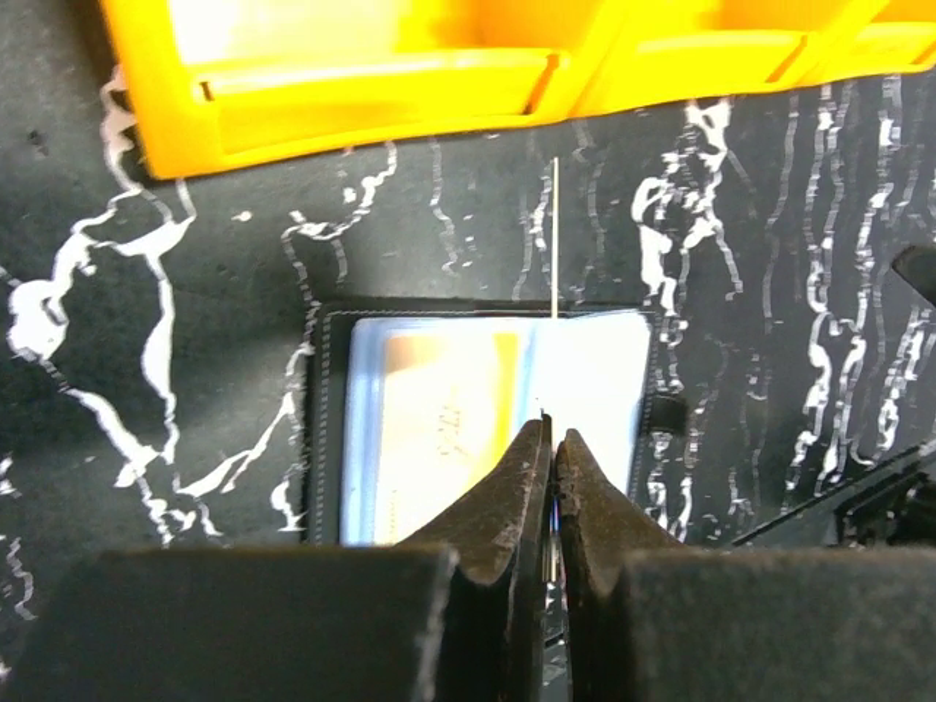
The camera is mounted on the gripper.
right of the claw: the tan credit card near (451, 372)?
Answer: No
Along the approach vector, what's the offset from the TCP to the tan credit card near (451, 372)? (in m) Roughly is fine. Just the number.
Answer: 0.06
